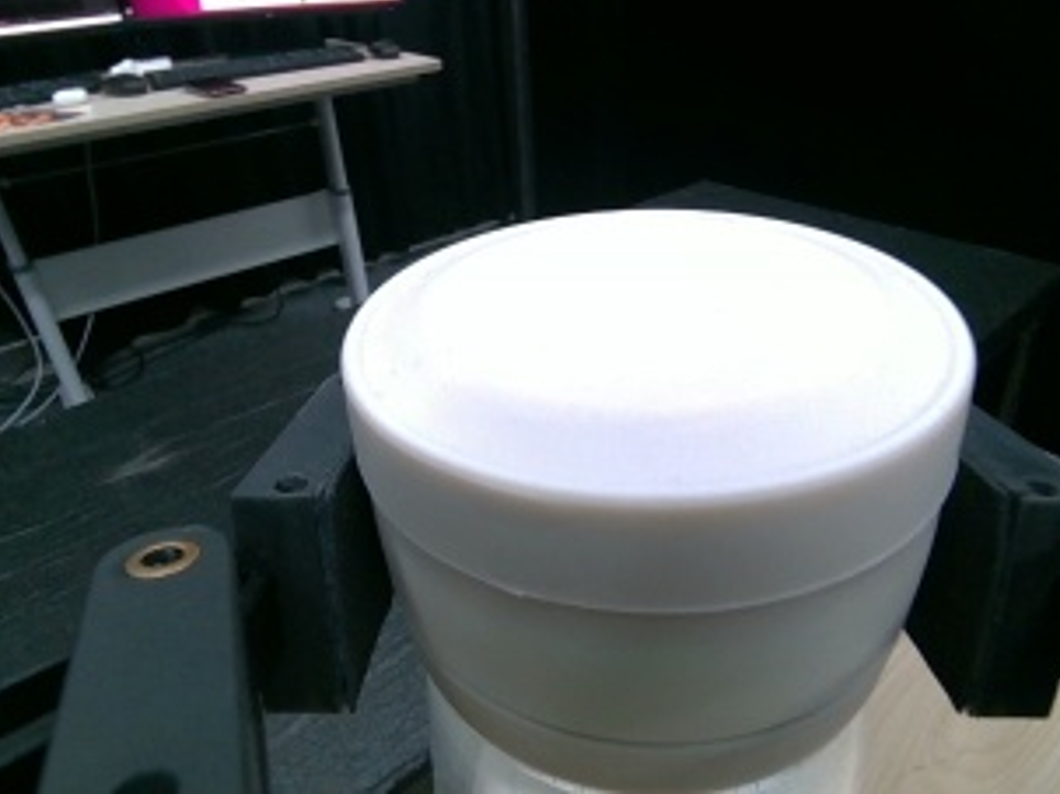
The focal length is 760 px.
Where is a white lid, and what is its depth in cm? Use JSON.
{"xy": [659, 386], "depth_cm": 6.7}
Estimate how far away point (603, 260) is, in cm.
8.9
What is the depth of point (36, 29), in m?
1.33
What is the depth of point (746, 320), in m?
0.08
